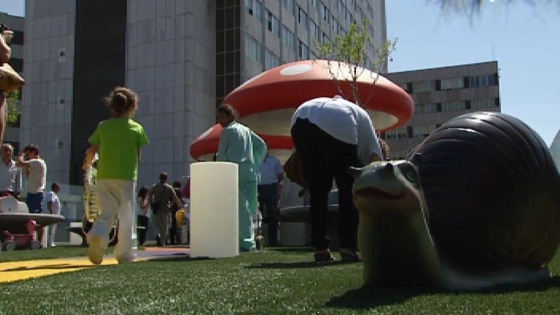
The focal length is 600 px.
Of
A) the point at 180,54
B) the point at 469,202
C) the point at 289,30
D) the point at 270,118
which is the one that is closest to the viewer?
the point at 469,202

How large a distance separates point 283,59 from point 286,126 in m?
27.0

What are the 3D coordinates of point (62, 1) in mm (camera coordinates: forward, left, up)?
(39906, 14491, 10372)

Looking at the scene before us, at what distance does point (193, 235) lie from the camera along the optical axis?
6723 mm

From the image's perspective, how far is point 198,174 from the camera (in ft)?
21.9

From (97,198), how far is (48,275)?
1.50 m

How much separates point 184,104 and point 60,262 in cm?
2961

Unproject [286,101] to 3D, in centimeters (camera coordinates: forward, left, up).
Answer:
(1279, -15, 119)

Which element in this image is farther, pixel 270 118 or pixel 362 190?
pixel 270 118

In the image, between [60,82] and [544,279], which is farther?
[60,82]

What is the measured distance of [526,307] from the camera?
256 cm

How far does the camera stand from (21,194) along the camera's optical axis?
14961mm

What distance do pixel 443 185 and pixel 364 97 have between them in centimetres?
1006

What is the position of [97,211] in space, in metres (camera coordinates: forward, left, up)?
(9.42, 2.88, -0.86)

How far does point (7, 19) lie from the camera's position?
2232 inches

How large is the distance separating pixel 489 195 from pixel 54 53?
4021cm

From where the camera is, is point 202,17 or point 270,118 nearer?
point 270,118

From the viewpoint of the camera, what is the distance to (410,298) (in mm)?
2760

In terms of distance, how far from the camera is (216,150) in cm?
1770

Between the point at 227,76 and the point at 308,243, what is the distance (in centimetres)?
2781

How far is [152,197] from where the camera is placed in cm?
1332

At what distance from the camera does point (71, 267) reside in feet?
18.3

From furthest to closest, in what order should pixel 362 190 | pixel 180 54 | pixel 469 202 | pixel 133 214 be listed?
pixel 180 54 → pixel 133 214 → pixel 469 202 → pixel 362 190
